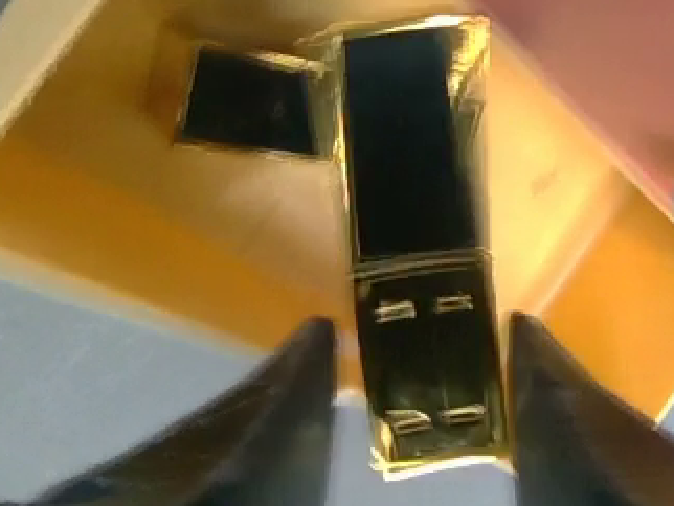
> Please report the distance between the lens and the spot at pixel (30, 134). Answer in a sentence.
The estimated depth of the spot at pixel (30, 134) from the camera is 7 in.
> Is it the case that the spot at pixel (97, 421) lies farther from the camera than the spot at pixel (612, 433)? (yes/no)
yes
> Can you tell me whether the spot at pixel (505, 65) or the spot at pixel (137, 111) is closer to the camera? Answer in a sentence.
Of the spot at pixel (505, 65) and the spot at pixel (137, 111), the one in front from the camera's view is the spot at pixel (137, 111).
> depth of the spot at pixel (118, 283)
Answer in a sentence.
The camera is separated from the spot at pixel (118, 283) by 6 in.
